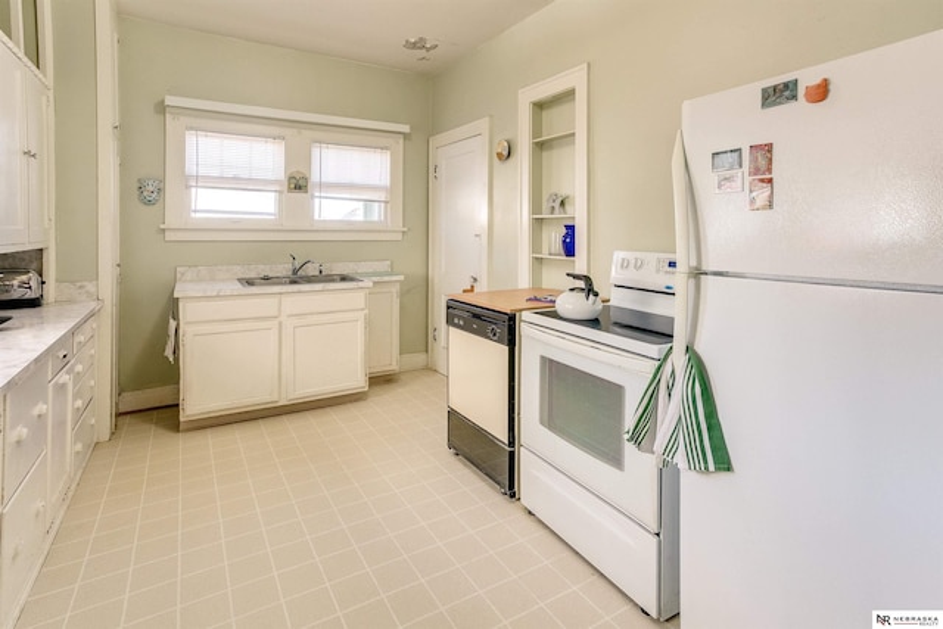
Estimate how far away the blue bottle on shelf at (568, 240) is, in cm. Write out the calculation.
Edge pixels: (568, 224), (568, 257)
Actual size ≈ 20.8 cm
Size in the image = 257 − 224 = 33 px
Focal length ≈ 510 px
Distance = focal length × actual size ÷ size in the image = 510 × 20.8 ÷ 33 = 321.5 cm
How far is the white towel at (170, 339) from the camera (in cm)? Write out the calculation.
Edge pixels: (172, 315), (168, 361)
Actual size ≈ 30.5 cm
Size in the image = √((172 − 168)² + (361 − 315)²) = 46 px
Distance = focal length × actual size ÷ size in the image = 510 × 30.5 ÷ 46 = 338.2 cm
